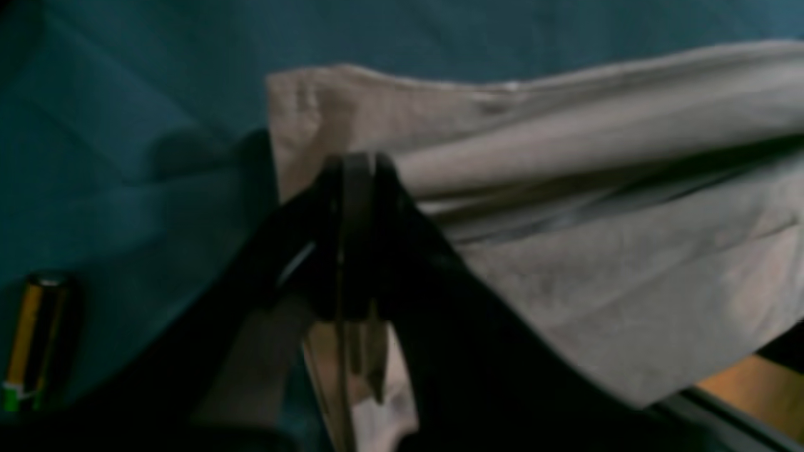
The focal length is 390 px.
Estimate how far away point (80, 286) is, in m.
0.147
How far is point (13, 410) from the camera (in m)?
0.138
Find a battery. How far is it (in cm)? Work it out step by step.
Pixel: (37, 341)
Edge pixels: (28, 410), (61, 273)
Apparent size = √((61 − 28)² + (410 − 273)²) = 141 px
Physical size ≈ 5.3 cm
Depth = focal length × physical size / apparent size = 390 × 5.3 / 141 = 14.7 cm
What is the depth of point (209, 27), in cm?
14.0
